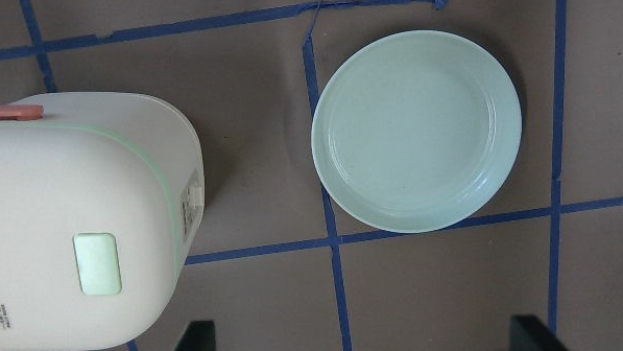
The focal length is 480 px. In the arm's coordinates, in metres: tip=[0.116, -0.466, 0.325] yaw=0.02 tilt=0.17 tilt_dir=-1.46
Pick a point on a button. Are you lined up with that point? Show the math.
Button: at (97, 262)
Spot straight below the gripper: (331, 130)
Gap right in the picture ≈ -0.155 m
Gap up in the picture ≈ -0.046 m
Picture right, in the arm's axes = (cos(yaw), sin(yaw)) = (cos(0.02), sin(0.02)) = (1.000, 0.020)
Picture up, in the arm's axes = (-sin(yaw), cos(yaw)) = (-0.020, 1.000)
Move = gap right * picture right + gap up * picture up = -0.155 * (1.000, 0.020) + (-0.046) * (-0.020, 1.000) = (-0.154, -0.049) m
Target = tip + move = (0.116, -0.466) + (-0.154, -0.049) = (-0.038, -0.515) m
Distance to move = sqrt((-0.154)^2 + (-0.049)^2) = 0.162 m
Lined up (within 0.02 m)? 0.162 >= 0.02, so no
